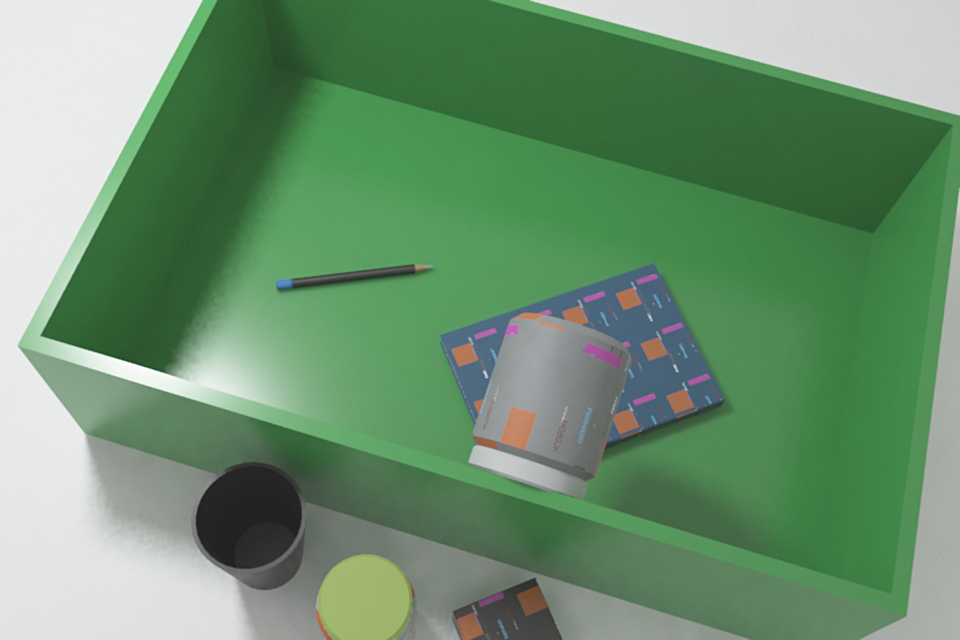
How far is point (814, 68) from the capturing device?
109.9cm

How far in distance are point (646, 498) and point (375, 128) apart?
419 millimetres

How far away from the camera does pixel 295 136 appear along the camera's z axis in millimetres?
1028

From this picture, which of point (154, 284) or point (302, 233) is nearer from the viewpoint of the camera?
point (154, 284)

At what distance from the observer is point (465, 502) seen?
0.758 m

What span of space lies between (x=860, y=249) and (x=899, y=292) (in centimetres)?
13.7

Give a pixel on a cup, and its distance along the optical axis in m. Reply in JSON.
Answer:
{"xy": [252, 524], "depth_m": 0.865}

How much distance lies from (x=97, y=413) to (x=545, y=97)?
0.458 m

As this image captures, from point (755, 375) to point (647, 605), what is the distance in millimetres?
222

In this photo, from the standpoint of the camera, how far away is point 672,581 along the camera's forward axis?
30.66 inches

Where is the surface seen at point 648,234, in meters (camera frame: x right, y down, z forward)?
(0.151, -0.077, 1.002)

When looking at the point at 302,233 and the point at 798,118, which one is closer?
the point at 798,118

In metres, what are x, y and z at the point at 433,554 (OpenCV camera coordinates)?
(-0.036, 0.182, 0.869)

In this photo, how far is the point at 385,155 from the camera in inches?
40.32

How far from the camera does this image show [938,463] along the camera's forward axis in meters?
0.925

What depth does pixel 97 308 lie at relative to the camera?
82.5 cm

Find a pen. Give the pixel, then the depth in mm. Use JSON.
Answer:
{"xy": [350, 276], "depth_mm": 959}

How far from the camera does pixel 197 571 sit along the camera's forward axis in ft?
2.800
